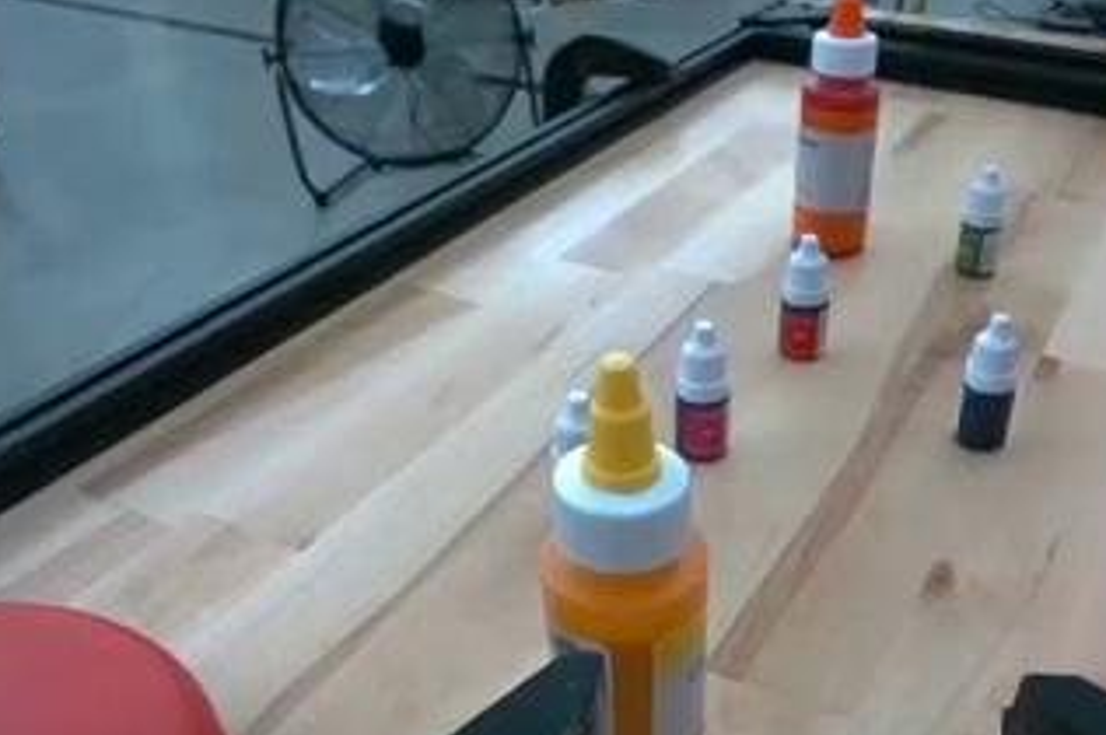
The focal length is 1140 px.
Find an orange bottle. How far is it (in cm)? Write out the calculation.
Position in the image: (635, 628)
Edges: (544, 600), (708, 600)
Size in the image = 708 - 544 = 164 px
Real size ~ 3.4 cm
Distance = focal length * real size / size in the image = 1140 * 3.4 / 164 = 23.6 cm
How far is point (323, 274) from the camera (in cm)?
47.9
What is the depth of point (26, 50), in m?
2.549
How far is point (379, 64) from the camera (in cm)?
160.4
